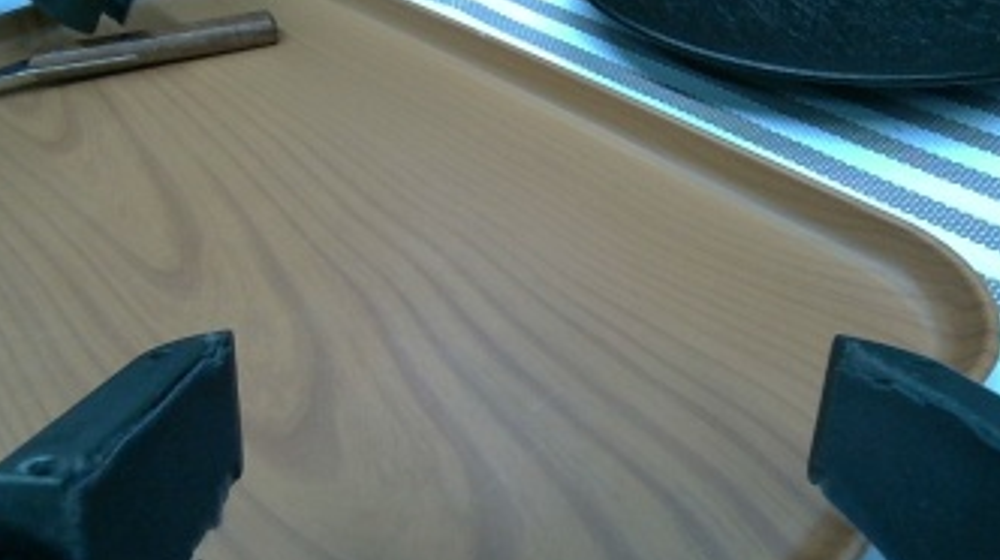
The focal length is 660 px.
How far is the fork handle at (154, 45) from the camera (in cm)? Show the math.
Actual size ≈ 10.3 cm
Edge pixels: (28, 67), (274, 26)
Apparent size = √((274 − 28)² + (67 − 26)²) = 249 px
Distance from the camera = focal length × actual size ÷ apparent size = 660 × 10.3 ÷ 249 = 27.3 cm
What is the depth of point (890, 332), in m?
0.159
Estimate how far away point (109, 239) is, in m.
0.205
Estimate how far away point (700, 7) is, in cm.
26.5
